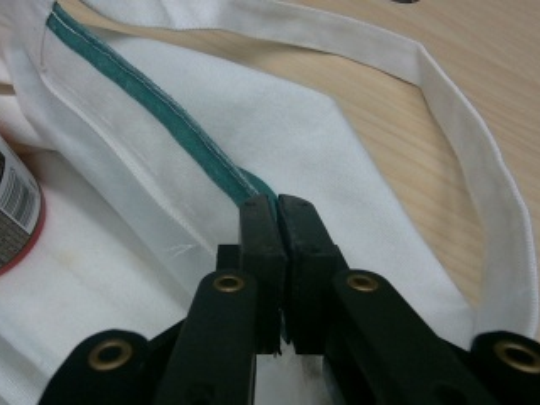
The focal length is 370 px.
Q: which one closer to camera, the spot at pixel (473, 164) or the spot at pixel (186, 83)?
A: The spot at pixel (186, 83)
Q: What depth does the camera see the spot at pixel (486, 198) at?
A: About 213 mm
Q: Quick one: depth of the spot at pixel (103, 345)?
A: About 56 mm
Q: Is the spot at pixel (493, 17) farther from the camera than the spot at pixel (5, 37), or is it the other way around?
A: The spot at pixel (493, 17)
Q: How far from the camera would you say the spot at pixel (41, 329) is?
A: About 145 mm
